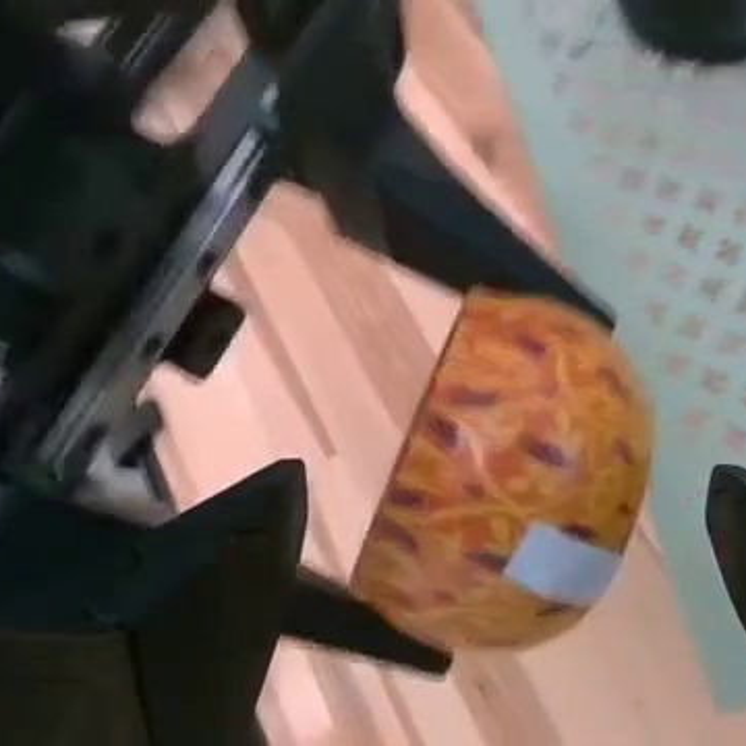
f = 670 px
**Question:** What is the distance between the camera and the small pale sticker at (x=556, y=560) in cm? Round it. Answer in JSON.
**Answer:** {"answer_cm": 10}

**Question:** wrist view, how much up or down to line the jaws with the orange patterned bowl at (x=512, y=467) in cm? Round it. Answer in JSON. Count down as positive.
**Answer:** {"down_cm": -1}

